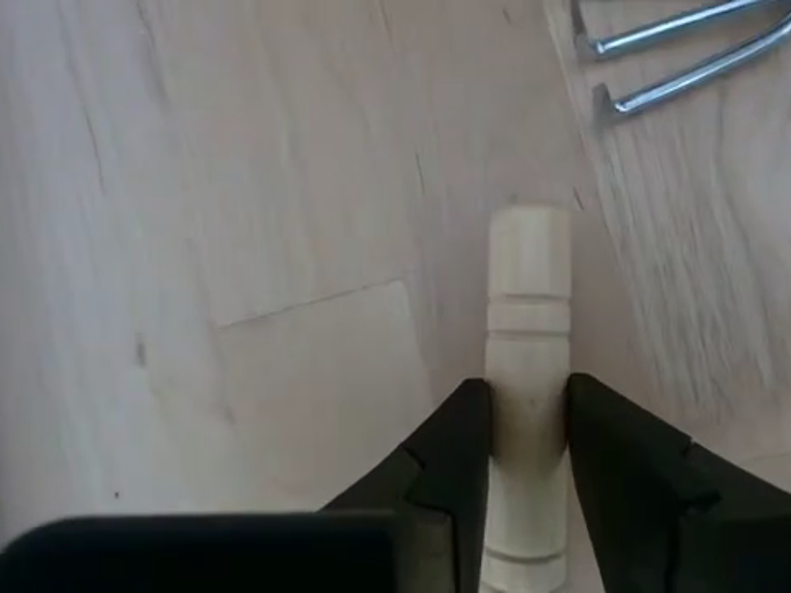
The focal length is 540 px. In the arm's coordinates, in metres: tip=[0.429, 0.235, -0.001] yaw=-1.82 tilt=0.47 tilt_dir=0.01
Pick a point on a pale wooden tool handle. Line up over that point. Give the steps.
Pale wooden tool handle: pixel (528, 356)
Where the gripper would land: (521, 395)
Error right in the image ≈ 0.002 m
Error up in the image ≈ 0.008 m
Image right, in the arm's axes = (cos(yaw), sin(yaw)) = (cos(-1.82), sin(-1.82)) = (-0.247, -0.969)
Image up, in the arm's axes = (-sin(yaw), cos(yaw)) = (0.969, -0.247)
Move = error right · image right + error up · image up = 0.002 · (-0.247, -0.969) + 0.008 · (0.969, -0.247) = (0.007, -0.004) m
Goal = tip + move = (0.429, 0.235) + (0.007, -0.004) = (0.436, 0.231) m
Length of the move = √(0.007² + (-0.004)²) = 0.008 m
Lined up already (within 0.02 m)? 0.008 < 0.02, so yes
